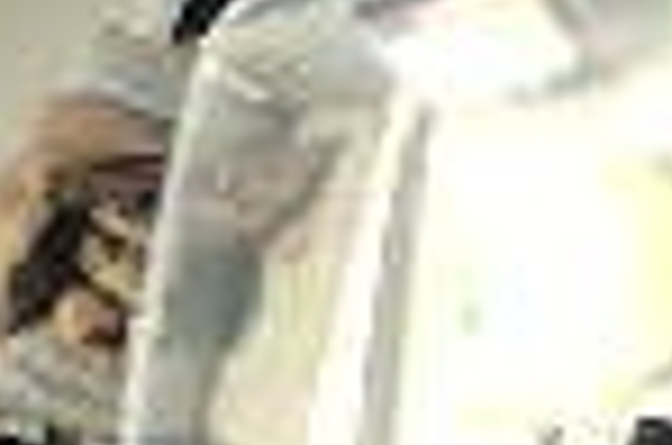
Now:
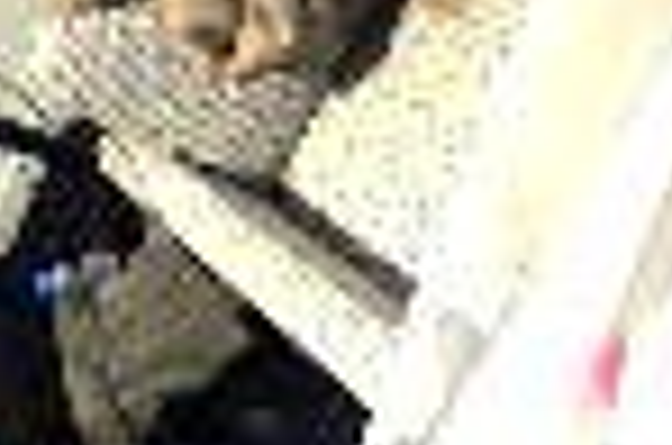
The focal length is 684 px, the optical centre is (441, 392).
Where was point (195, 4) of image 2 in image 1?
[84, 315]
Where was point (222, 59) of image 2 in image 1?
[116, 351]
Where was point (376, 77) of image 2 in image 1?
[256, 327]
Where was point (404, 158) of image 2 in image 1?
[289, 390]
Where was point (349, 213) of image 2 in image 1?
[256, 442]
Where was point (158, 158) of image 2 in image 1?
[90, 443]
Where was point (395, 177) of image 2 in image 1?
[286, 407]
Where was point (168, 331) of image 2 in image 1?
out of view
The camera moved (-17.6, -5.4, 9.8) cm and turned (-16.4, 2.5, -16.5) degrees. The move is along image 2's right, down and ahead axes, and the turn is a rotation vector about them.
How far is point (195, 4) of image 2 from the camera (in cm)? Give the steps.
Match in image 1: (84, 315)
Lens distortion: too large to triangulate
Depth by eye ≈ 71.4 cm
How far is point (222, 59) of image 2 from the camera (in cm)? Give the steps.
Match in image 1: (116, 351)
Lens distortion: too large to triangulate
Depth by eye ≈ 77.1 cm
